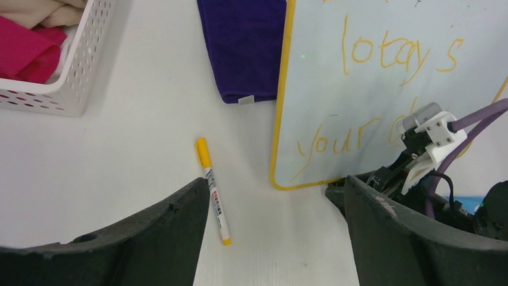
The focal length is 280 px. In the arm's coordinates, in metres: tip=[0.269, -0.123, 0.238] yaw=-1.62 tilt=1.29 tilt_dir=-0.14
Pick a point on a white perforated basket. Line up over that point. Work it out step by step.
White perforated basket: pixel (58, 98)
Spot straight below the gripper: (224, 230)
Gap right in the image ≈ -0.187 m
Gap up in the image ≈ 0.120 m
Image right, in the arm's axes = (cos(yaw), sin(yaw)) = (cos(-1.62), sin(-1.62)) = (-0.049, -0.999)
Image up, in the arm's axes = (-sin(yaw), cos(yaw)) = (0.999, -0.049)
Move = gap right · image right + gap up · image up = -0.187 · (-0.049, -0.999) + 0.120 · (0.999, -0.049) = (0.129, 0.181) m
Target = tip + move = (0.269, -0.123) + (0.129, 0.181) = (0.398, 0.058) m
Length of the move = √(0.129² + 0.181²) = 0.222 m
Lined up before the move (within 0.02 m)? 0.222 ≥ 0.02, so no
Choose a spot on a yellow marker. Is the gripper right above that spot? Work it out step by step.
Yellow marker: pixel (201, 142)
Spot straight below the gripper: (224, 230)
Gap right in the image ≈ -0.038 m
Gap up in the image ≈ 0.109 m
Image right, in the arm's axes = (cos(yaw), sin(yaw)) = (cos(-1.62), sin(-1.62)) = (-0.049, -0.999)
Image up, in the arm's axes = (-sin(yaw), cos(yaw)) = (0.999, -0.049)
Move = gap right · image right + gap up · image up = -0.038 · (-0.049, -0.999) + 0.109 · (0.999, -0.049) = (0.111, 0.033) m
Target = tip + move = (0.269, -0.123) + (0.111, 0.033) = (0.380, -0.090) m
Length of the move = √(0.111² + 0.033²) = 0.116 m
Lined up (within 0.02 m)? 0.116 ≥ 0.02, so no
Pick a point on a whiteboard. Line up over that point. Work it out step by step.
Whiteboard: pixel (392, 51)
Spot straight below the gripper: (224, 230)
Gap right in the image ≈ 0.153 m
Gap up in the image ≈ 0.176 m
Image right, in the arm's axes = (cos(yaw), sin(yaw)) = (cos(-1.62), sin(-1.62)) = (-0.049, -0.999)
Image up, in the arm's axes = (-sin(yaw), cos(yaw)) = (0.999, -0.049)
Move = gap right · image right + gap up · image up = 0.153 · (-0.049, -0.999) + 0.176 · (0.999, -0.049) = (0.168, -0.161) m
Target = tip + move = (0.269, -0.123) + (0.168, -0.161) = (0.437, -0.284) m
Length of the move = √(0.168² + (-0.161)²) = 0.233 m
Lined up before the move (within 0.02 m)? 0.233 ≥ 0.02, so no
